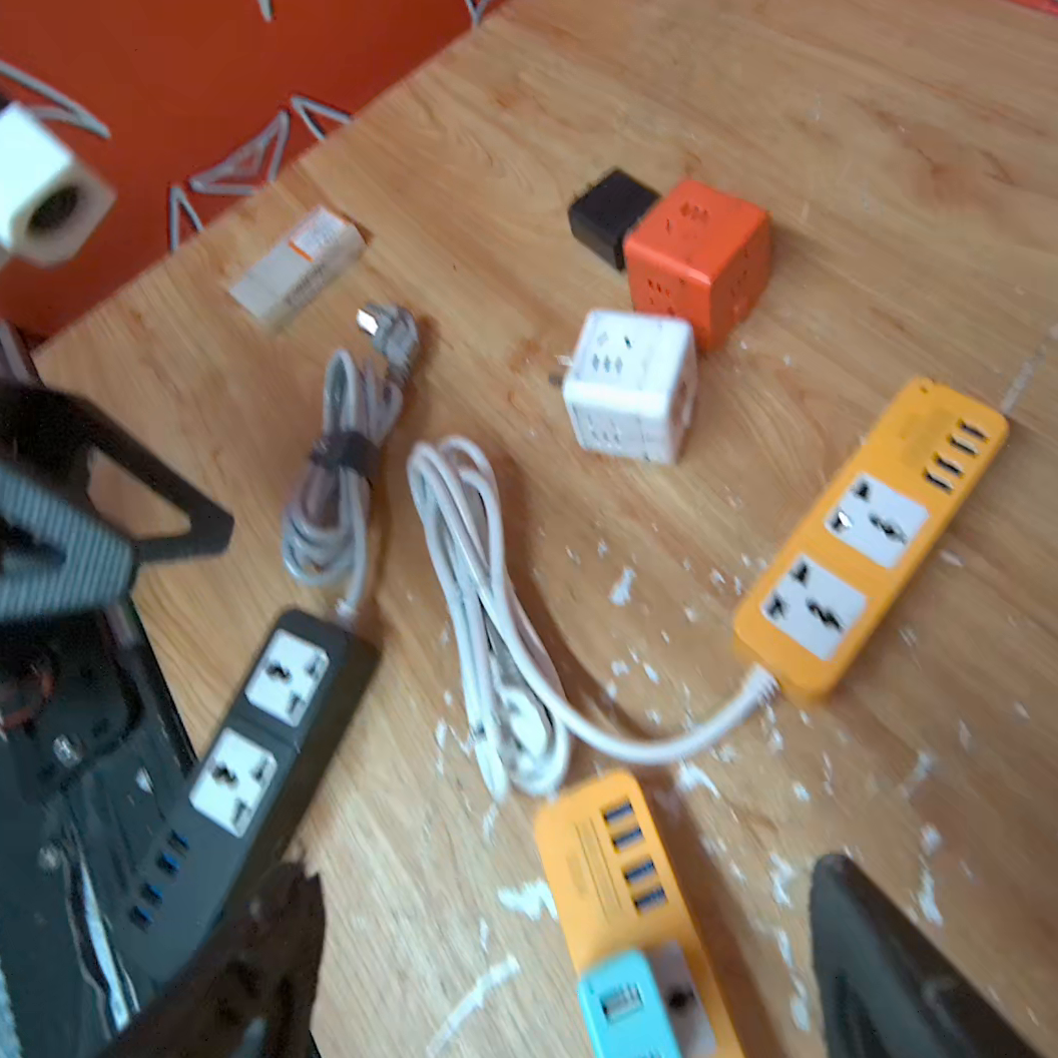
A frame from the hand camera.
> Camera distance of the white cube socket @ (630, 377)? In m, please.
The distance between the lens and the white cube socket @ (630, 377) is 0.347 m.
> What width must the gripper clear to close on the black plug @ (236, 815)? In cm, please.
From the image, the width of the black plug @ (236, 815) is estimated at 5.7 cm.
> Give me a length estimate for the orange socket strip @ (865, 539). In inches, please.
At full length, the orange socket strip @ (865, 539) measures close to 6.4 in.
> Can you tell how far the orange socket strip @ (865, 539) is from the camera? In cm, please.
The camera sees the orange socket strip @ (865, 539) at a depth of 31.0 cm.
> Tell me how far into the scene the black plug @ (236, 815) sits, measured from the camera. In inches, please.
The black plug @ (236, 815) is at a depth of 12.5 in.
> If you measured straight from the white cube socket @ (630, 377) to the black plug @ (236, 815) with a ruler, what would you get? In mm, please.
The black plug @ (236, 815) lies at a distance from the white cube socket @ (630, 377) of about 275 mm.
